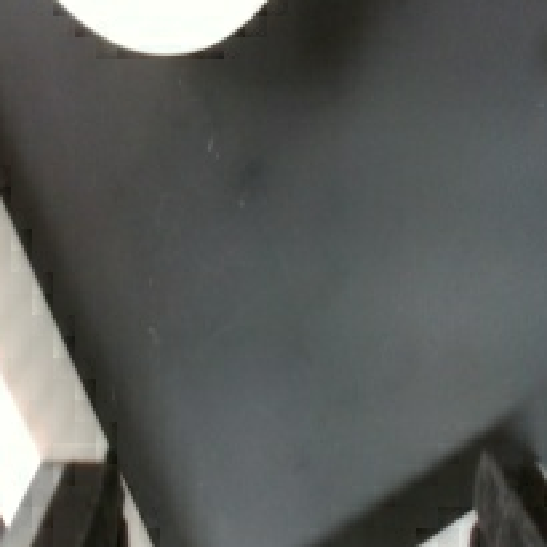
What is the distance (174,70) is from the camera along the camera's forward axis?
141mm

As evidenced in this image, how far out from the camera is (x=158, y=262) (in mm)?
155

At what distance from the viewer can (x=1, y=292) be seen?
0.462 feet

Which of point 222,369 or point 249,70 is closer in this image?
point 249,70

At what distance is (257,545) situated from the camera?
0.181 m

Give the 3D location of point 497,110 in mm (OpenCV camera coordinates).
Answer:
(74, -30, 140)

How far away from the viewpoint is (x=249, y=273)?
0.509ft

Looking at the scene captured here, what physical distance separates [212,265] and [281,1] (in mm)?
57

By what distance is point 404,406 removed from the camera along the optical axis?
0.165 metres

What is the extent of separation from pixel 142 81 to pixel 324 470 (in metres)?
0.109

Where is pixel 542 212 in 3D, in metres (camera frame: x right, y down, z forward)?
(0.094, -0.012, 0.147)

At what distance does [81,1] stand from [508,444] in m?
0.174

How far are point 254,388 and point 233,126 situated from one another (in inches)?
2.28

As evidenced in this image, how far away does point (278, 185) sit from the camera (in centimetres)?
14.8

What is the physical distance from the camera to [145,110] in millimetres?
144

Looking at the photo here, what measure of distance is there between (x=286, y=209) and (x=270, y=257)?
12mm

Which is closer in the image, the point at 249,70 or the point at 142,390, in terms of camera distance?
the point at 249,70

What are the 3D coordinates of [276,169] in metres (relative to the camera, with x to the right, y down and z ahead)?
(0.001, -0.020, 0.147)

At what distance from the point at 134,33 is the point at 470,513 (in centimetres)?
16.1

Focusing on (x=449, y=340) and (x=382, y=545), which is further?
(x=382, y=545)

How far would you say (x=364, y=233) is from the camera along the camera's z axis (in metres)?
0.151
